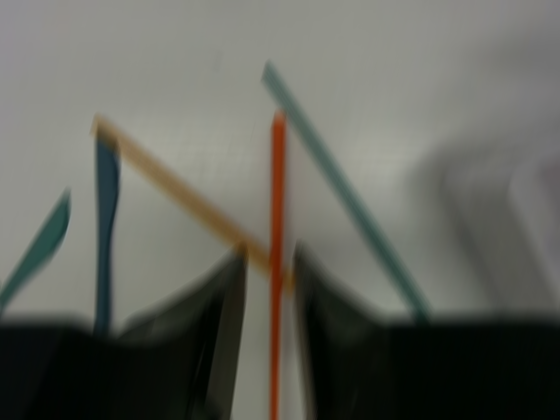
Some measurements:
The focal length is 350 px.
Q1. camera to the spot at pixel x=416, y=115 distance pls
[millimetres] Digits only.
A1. 189

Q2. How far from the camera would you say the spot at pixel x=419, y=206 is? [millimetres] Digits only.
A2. 194

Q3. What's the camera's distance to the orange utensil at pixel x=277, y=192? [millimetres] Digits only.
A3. 195

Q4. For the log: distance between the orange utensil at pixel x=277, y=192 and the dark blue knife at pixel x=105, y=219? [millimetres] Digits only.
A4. 107

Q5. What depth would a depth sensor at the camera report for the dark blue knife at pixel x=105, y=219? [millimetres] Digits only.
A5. 210

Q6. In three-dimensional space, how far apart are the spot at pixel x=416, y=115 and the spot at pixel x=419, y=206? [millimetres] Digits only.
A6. 51

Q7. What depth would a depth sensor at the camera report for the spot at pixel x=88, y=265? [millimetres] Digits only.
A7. 214

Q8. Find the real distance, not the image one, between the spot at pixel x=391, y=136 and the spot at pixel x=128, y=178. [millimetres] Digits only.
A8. 155

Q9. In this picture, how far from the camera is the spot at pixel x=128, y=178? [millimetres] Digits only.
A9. 207

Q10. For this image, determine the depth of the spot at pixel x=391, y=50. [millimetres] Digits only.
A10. 187

